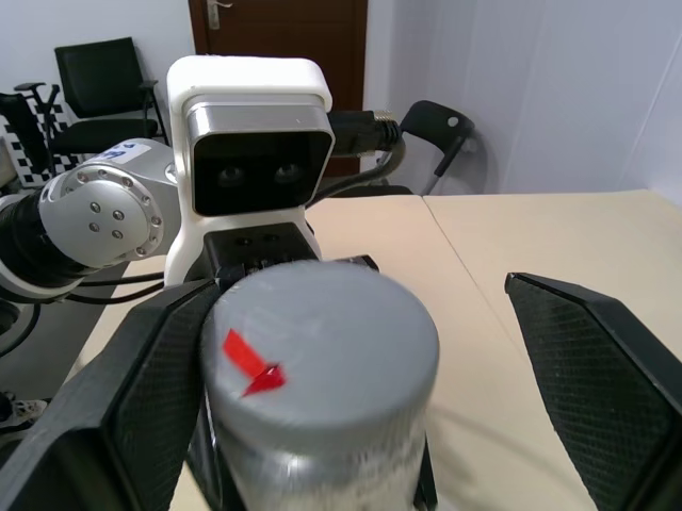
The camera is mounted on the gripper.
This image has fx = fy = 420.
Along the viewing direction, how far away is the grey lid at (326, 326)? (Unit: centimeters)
8.1 centimeters or so.
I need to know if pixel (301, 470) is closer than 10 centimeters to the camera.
yep
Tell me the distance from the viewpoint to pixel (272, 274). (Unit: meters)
About 0.095 meters.
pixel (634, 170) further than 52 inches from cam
nope
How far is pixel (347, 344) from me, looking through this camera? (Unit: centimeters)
7.7 centimeters from the camera.
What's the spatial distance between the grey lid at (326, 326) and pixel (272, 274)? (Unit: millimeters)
It's about 21 millimeters.
